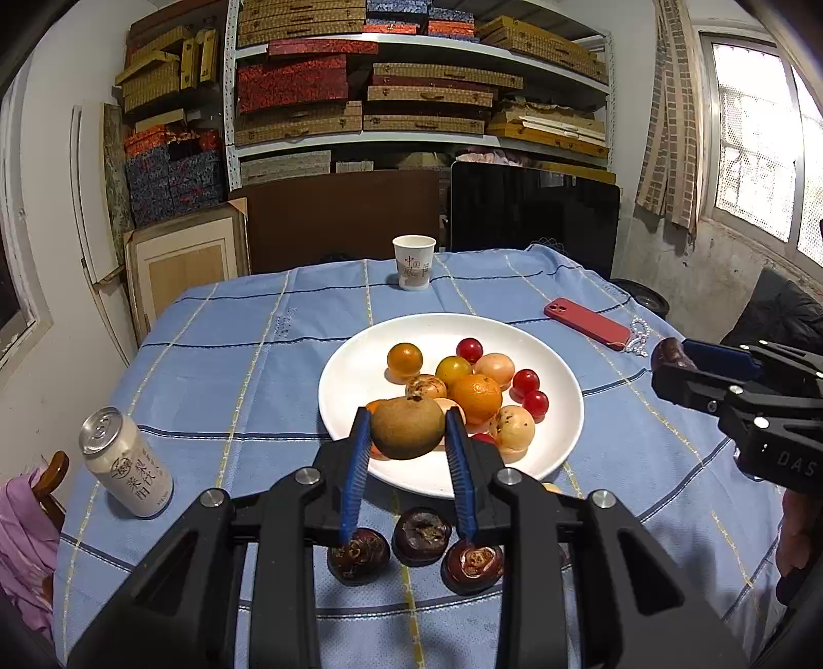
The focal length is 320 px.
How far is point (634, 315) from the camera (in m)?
0.461
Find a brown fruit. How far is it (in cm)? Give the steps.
Pixel: (408, 427)
Edge pixels: (408, 398), (408, 459)
Apparent size = 459 − 398 = 61 px
Real size ≈ 2.3 cm
Depth = focal length × real size ÷ apparent size = 320 × 2.3 ÷ 61 = 12.1 cm
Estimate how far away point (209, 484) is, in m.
0.224
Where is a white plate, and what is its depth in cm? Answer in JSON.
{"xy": [350, 360], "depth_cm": 33.6}
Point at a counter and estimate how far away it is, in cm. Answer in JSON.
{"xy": [231, 360], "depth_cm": 37.3}
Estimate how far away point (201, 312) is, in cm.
47.6
